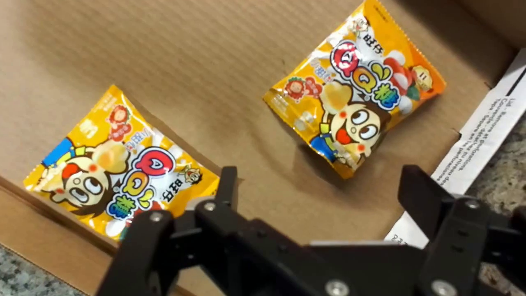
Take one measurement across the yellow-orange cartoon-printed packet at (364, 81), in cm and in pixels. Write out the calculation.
Real size ≈ 11.0 cm
Endpoints: (303, 139), (409, 40)
Size in the image = √((409 − 303)² + (139 − 40)²) = 145 px
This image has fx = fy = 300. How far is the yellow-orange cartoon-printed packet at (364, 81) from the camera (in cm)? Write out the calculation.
Depth = focal length × real size / size in the image = 300 × 11.0 / 145 = 22.8 cm
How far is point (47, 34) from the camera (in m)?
0.214
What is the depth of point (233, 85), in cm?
22.9
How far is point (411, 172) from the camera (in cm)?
14.9
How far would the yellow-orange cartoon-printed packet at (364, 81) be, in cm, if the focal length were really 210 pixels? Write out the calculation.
Depth = focal length × real size / size in the image = 210 × 11.0 / 145 = 15.9 cm
